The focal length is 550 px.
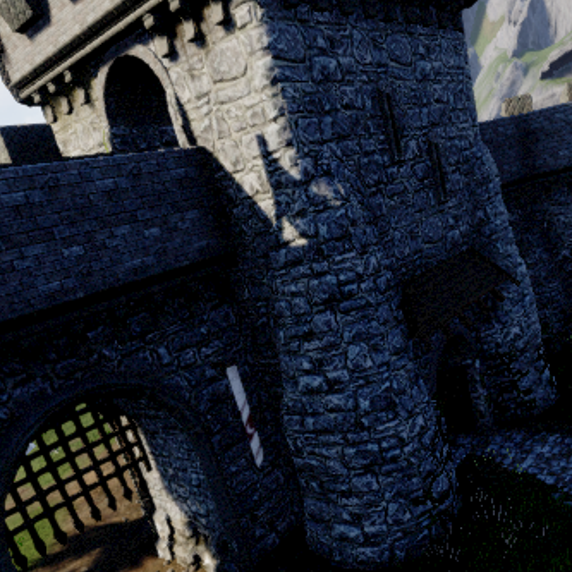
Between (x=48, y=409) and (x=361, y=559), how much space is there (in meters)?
8.18

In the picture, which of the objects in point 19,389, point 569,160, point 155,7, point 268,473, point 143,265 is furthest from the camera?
point 569,160

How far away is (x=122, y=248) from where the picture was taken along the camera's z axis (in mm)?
12622

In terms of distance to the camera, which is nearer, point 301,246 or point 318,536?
point 301,246

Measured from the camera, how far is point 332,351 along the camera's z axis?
1299 cm

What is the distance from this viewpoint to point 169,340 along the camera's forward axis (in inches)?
539

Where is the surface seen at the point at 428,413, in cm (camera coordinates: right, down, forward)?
(380, 339, 1387)

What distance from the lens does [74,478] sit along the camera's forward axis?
1463 cm

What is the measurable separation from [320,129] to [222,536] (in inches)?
425

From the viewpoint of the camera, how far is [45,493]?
555 inches

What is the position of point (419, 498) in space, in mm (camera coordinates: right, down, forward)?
(3451, 5487, 13161)

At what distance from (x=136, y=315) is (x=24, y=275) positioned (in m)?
2.64

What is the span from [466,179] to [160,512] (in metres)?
14.5

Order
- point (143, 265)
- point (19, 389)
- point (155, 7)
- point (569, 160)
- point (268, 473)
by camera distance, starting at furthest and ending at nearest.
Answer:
point (569, 160), point (268, 473), point (155, 7), point (143, 265), point (19, 389)

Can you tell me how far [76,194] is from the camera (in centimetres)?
1207

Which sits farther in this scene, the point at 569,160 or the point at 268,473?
the point at 569,160

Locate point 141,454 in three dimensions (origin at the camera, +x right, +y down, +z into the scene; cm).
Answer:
(-411, 497, 1603)

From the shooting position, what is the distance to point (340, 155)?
13.6 metres

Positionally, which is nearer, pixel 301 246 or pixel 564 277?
pixel 301 246

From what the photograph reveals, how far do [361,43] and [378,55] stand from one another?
737 millimetres

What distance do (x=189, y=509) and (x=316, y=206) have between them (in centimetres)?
935

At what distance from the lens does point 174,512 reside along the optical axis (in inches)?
641

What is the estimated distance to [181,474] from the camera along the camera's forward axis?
15.3 metres
